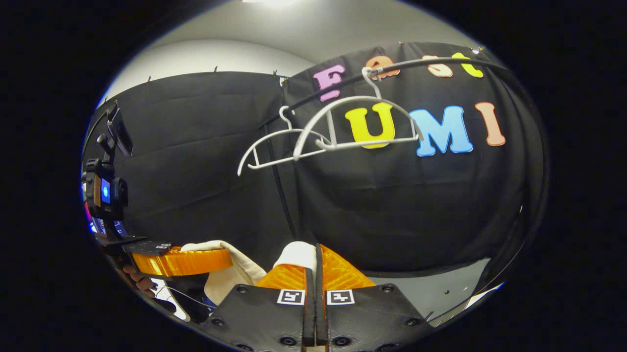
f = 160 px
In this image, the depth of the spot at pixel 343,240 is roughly 110.5 cm.
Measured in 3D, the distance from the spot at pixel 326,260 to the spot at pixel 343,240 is 111.3 cm.
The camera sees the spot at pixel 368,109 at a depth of 85.6 cm.
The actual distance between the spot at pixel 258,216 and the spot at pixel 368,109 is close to 112.9 cm.
